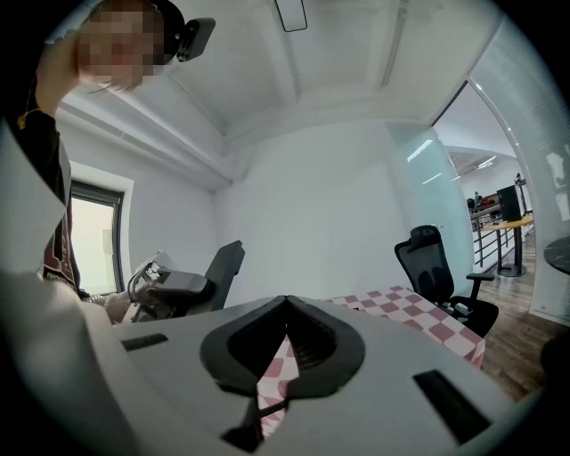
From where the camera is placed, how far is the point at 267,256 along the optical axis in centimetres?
141.7

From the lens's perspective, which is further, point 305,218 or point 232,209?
point 232,209

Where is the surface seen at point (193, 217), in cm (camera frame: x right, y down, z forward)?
(-102.7, -11.6, 132.6)

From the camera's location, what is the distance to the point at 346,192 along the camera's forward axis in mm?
1260

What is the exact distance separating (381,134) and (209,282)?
6.445 ft

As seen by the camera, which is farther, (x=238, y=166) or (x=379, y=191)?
(x=238, y=166)

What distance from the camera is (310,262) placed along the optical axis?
1.30 meters

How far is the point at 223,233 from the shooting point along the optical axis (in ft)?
5.21

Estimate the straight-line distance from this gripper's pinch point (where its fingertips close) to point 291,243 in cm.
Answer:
126.0

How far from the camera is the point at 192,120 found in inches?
50.25

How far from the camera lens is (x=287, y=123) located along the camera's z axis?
155.7cm

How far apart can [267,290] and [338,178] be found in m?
1.41

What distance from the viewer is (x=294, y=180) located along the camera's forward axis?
4.625ft

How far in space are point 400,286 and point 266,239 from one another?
4.008 ft

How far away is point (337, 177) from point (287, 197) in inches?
22.44

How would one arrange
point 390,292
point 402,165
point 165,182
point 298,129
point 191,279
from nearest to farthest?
1. point 191,279
2. point 390,292
3. point 165,182
4. point 402,165
5. point 298,129

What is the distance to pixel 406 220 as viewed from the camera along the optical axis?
3.559ft

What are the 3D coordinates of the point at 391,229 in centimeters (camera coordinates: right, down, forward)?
(102.7, 1.2, 112.4)

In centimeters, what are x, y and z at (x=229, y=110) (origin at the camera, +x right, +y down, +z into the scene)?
(-92.7, -191.3, 168.9)

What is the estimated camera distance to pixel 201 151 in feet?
3.26

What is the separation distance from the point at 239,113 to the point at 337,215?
2.27 m

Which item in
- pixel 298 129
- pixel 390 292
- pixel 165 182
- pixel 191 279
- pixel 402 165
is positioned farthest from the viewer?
pixel 298 129

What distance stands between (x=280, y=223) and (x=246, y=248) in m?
0.49

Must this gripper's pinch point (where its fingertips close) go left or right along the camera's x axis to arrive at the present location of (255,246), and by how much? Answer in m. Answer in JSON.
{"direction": "left", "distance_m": 0.337}

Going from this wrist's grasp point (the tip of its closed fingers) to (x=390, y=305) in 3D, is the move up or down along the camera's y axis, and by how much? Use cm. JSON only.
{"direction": "down", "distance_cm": 30.9}

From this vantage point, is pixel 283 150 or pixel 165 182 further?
pixel 283 150

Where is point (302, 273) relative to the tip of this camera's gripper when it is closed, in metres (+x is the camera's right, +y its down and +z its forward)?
(0.169, 0.406, 1.201)
